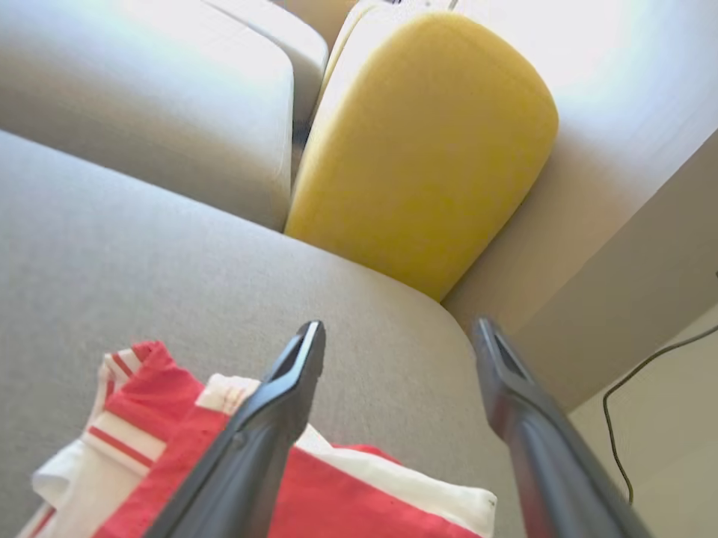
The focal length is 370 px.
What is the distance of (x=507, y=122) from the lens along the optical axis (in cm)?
47.9

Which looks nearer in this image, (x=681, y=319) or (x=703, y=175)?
(x=703, y=175)

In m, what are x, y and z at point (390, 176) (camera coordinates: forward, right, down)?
(0.528, 0.046, -0.131)

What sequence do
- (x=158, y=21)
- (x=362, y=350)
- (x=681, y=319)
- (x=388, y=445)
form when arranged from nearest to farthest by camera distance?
(x=388, y=445)
(x=362, y=350)
(x=681, y=319)
(x=158, y=21)

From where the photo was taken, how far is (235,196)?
599 mm

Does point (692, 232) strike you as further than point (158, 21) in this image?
No

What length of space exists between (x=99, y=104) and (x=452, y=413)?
22.98 inches

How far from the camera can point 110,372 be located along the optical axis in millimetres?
201

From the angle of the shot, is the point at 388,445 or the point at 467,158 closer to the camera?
the point at 388,445

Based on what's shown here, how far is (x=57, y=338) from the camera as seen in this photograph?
0.22 m

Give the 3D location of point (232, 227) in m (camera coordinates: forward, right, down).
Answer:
(0.379, -0.124, -0.041)

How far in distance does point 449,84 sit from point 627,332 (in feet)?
1.41

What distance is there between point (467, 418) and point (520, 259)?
288 millimetres

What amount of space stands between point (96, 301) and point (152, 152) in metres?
0.37

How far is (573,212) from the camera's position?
1.558 ft

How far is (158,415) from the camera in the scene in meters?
0.19

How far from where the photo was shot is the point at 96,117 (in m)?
0.51

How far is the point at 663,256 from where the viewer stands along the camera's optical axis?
0.43 meters

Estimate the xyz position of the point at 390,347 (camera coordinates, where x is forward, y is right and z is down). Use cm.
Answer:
(36.2, 3.1, 7.7)

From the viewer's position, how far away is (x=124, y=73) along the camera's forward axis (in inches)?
21.87

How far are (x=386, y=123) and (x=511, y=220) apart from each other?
0.839 feet

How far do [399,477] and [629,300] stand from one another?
446 mm

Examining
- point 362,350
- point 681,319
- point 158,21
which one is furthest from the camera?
point 158,21
